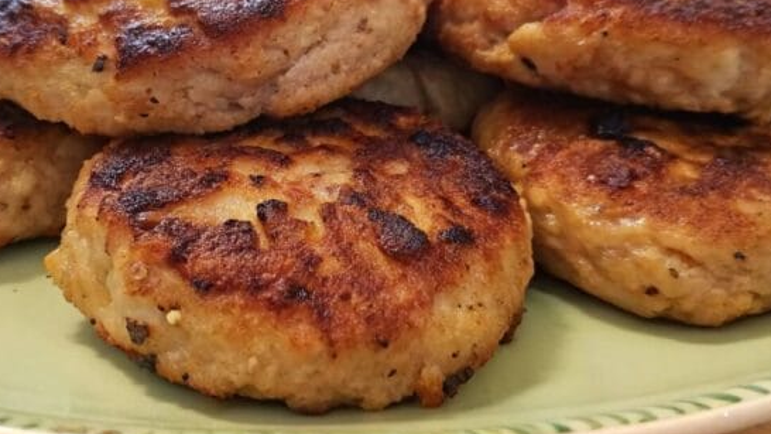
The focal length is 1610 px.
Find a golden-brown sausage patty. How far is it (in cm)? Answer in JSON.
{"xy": [302, 256], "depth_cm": 24.1}
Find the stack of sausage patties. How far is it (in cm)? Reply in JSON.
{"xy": [276, 130], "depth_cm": 27.9}
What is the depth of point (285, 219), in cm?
24.9
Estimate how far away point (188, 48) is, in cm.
26.4
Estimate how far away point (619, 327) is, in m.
0.26
